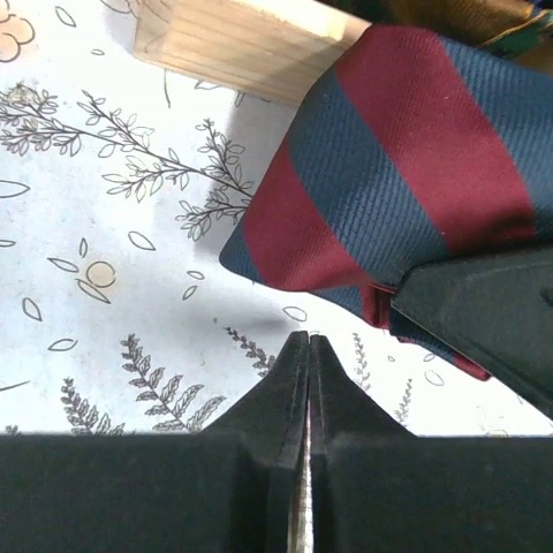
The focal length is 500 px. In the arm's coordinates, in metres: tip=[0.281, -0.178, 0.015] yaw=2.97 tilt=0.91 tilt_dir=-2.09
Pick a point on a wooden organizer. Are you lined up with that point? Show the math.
Wooden organizer: at (254, 45)
Spot straight below the gripper: (298, 339)
Offset right in the image ≈ -0.023 m
Offset up in the image ≈ 0.076 m
Image right, in the arm's axes = (cos(yaw), sin(yaw)) = (cos(2.97), sin(2.97)) = (-0.985, 0.171)
Image up, in the arm's axes = (-sin(yaw), cos(yaw)) = (-0.171, -0.985)
Move = offset right × image right + offset up × image up = -0.023 × (-0.985, 0.171) + 0.076 × (-0.171, -0.985) = (0.010, -0.079) m
Goal = tip + move = (0.281, -0.178) + (0.010, -0.079) = (0.291, -0.257) m
Distance to move = √(0.010² + (-0.079)²) = 0.080 m
Lined up (within 0.02 m)? 0.080 ≥ 0.02, so no
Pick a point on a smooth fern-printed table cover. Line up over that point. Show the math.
Smooth fern-printed table cover: at (46, 167)
Spot straight below the gripper: (298, 339)
Offset right in the image ≈ -0.072 m
Offset up in the image ≈ 0.050 m
Image right, in the arm's axes = (cos(yaw), sin(yaw)) = (cos(2.97), sin(2.97)) = (-0.985, 0.171)
Image up, in the arm's axes = (-sin(yaw), cos(yaw)) = (-0.171, -0.985)
Move = offset right × image right + offset up × image up = -0.072 × (-0.985, 0.171) + 0.050 × (-0.171, -0.985) = (0.062, -0.062) m
Goal = tip + move = (0.281, -0.178) + (0.062, -0.062) = (0.343, -0.240) m
Distance to move = √(0.062² + (-0.062)²) = 0.088 m
Already lined up (within 0.02 m)? 0.088 ≥ 0.02, so no
